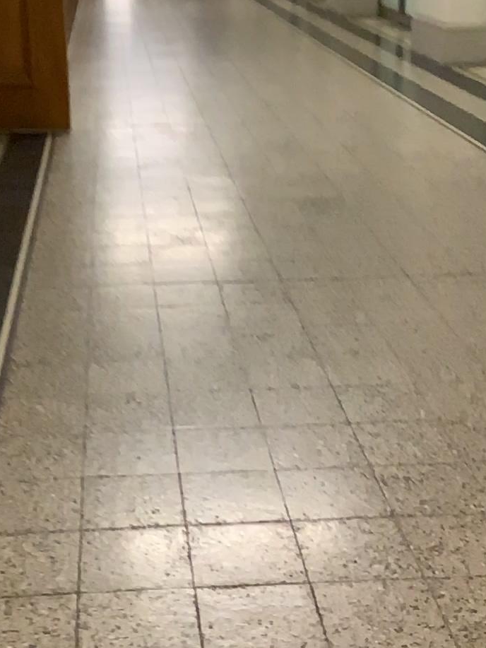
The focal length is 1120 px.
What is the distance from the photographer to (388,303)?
324 cm

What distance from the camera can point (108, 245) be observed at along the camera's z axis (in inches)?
147

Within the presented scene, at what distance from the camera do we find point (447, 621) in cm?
190

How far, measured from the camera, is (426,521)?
218 cm

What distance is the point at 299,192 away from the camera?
430 centimetres

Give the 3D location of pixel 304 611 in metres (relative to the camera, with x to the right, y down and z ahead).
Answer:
(0.10, 0.47, 1.91)

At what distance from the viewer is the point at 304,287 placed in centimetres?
336

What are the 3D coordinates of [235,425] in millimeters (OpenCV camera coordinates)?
(-18, 225, 2549)

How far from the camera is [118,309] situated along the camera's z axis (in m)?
3.20

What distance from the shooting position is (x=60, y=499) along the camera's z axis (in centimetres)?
224

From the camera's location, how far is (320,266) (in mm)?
3529
